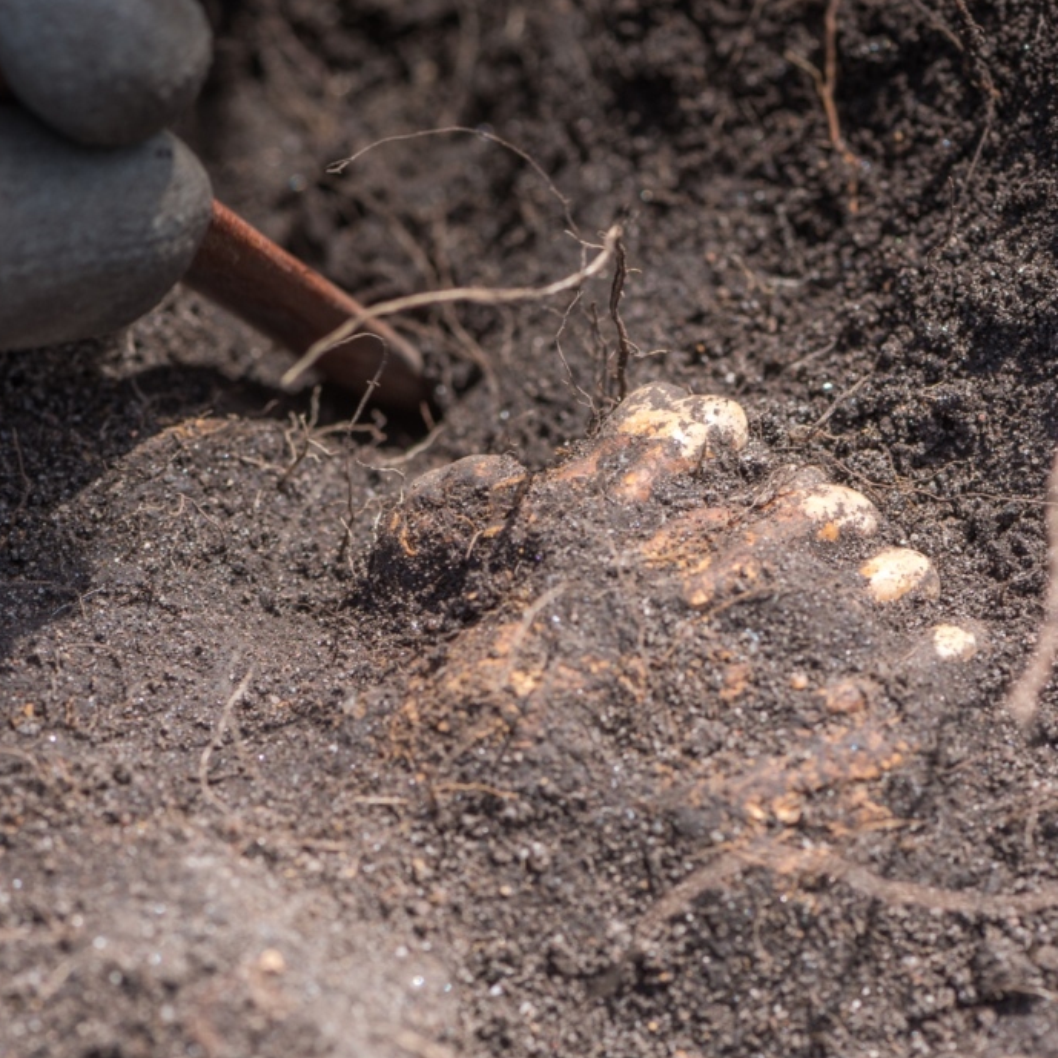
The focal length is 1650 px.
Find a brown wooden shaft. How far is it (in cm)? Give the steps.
Location: (303, 310)
Endpoints: (204, 240), (426, 396)
Size in pixels = √((426 − 204)² + (396 − 240)²) = 271 px
Actual size ≈ 3.5 cm
Depth = focal length × actual size / size in pixels = 1650 × 3.5 / 271 = 21.3 cm
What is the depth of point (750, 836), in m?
0.172
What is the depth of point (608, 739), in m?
0.176
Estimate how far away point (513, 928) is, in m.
0.174
